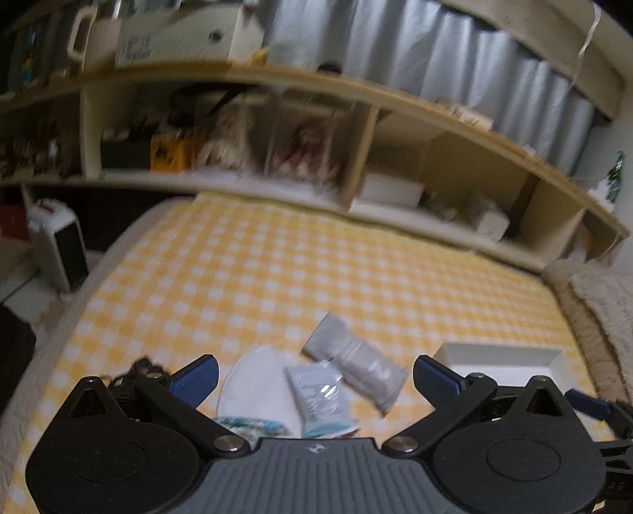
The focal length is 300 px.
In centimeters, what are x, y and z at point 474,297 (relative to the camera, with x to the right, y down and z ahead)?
(33.5, 1.9, 55.8)

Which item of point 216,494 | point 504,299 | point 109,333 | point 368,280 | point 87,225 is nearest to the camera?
point 216,494

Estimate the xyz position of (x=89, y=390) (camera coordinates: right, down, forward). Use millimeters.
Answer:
(-74, 33, 72)

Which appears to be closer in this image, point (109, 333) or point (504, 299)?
point (109, 333)

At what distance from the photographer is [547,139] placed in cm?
71.1

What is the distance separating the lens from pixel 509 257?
71.4 cm

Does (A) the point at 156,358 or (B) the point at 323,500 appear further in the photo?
(A) the point at 156,358

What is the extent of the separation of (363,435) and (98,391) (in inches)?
12.22

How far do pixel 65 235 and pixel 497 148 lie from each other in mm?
1013

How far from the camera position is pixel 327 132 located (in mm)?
595

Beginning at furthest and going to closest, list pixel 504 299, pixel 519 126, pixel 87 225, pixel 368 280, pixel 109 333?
pixel 519 126, pixel 87 225, pixel 504 299, pixel 368 280, pixel 109 333

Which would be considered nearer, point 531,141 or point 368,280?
point 368,280

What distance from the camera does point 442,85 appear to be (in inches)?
27.08

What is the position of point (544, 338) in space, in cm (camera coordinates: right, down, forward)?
(52.1, 11.4, 51.5)

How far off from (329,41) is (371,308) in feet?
2.529

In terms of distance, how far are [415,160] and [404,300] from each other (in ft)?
1.460

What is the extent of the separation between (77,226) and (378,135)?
2.552ft

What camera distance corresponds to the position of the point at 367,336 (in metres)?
0.429

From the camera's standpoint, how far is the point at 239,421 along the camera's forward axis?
0.802ft

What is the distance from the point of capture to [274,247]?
52.3cm

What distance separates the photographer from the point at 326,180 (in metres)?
0.684

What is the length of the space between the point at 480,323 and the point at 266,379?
418mm

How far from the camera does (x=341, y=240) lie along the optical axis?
0.588 meters
